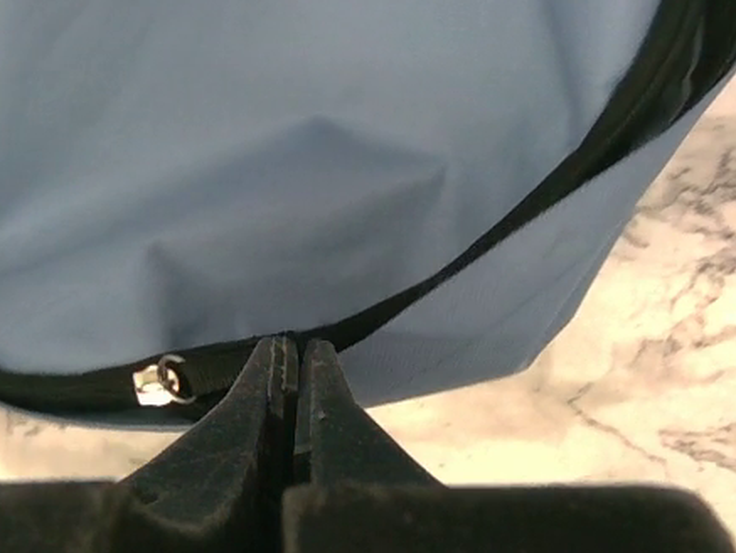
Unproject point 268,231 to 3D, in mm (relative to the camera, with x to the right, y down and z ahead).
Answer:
(-33, -15, 242)

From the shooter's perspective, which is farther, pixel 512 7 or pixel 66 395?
pixel 66 395

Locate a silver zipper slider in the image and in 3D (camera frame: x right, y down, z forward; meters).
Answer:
(159, 381), at (-0.076, 0.038, 0.261)

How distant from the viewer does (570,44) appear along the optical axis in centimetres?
21.5

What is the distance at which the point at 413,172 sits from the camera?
0.234 meters

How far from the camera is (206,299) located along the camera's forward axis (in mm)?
253

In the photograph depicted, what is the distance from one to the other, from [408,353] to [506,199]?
0.059m

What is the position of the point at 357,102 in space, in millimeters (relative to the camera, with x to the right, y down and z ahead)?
(-4, -55, 232)

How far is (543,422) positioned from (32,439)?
0.214 meters

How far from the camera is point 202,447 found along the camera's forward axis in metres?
0.089

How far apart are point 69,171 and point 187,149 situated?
0.044 metres

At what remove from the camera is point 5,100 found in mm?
236

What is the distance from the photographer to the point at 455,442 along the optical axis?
27.1cm

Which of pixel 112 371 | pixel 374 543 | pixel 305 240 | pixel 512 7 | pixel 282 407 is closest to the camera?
pixel 374 543

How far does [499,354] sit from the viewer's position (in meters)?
0.239

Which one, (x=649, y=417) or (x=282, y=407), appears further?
(x=649, y=417)

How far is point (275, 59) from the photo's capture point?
0.231 m

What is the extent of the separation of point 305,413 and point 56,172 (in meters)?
0.184
